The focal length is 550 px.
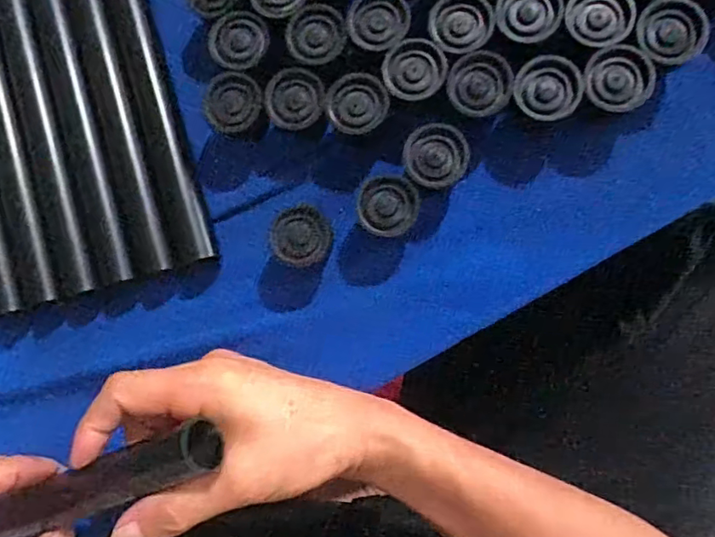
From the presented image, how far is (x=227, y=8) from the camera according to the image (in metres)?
0.323

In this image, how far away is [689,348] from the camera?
45.2 centimetres

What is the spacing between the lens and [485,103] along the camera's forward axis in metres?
0.301

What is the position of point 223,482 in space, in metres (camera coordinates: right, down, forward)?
(-0.062, 0.098, 0.254)

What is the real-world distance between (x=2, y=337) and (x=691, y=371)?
511mm

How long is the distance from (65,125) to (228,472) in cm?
24.2

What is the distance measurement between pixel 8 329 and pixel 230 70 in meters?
0.221

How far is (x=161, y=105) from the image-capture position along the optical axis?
0.341 meters

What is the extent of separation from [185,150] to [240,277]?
0.281 ft

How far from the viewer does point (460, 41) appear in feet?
0.990

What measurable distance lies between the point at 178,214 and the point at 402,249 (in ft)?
0.450

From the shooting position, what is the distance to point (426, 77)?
306mm

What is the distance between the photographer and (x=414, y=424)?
0.295 metres

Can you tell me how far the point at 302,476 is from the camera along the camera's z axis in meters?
0.267

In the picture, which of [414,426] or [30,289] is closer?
[414,426]

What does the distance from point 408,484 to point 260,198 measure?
188 mm

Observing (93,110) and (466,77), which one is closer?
(466,77)

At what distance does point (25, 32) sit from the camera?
0.356 m

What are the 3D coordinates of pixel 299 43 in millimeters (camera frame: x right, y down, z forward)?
(-33, -129, 317)

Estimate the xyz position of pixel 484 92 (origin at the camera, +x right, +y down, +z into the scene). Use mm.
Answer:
(69, -96, 301)

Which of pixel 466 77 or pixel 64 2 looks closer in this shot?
pixel 466 77
